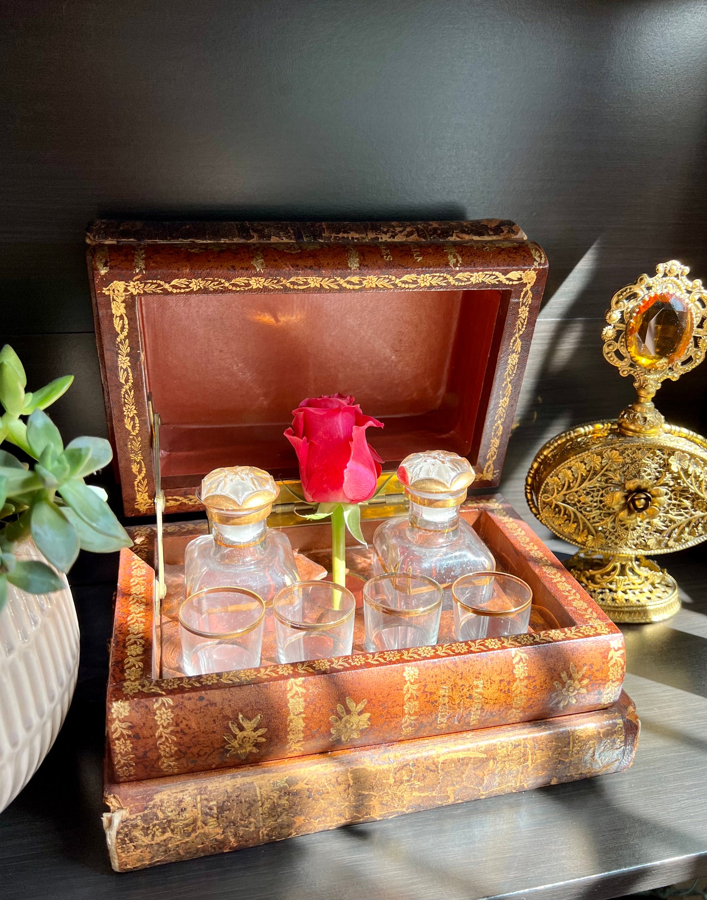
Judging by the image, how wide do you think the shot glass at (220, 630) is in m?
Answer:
0.050 m
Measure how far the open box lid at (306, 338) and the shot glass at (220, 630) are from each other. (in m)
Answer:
0.186 m
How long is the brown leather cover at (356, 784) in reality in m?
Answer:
0.264 m
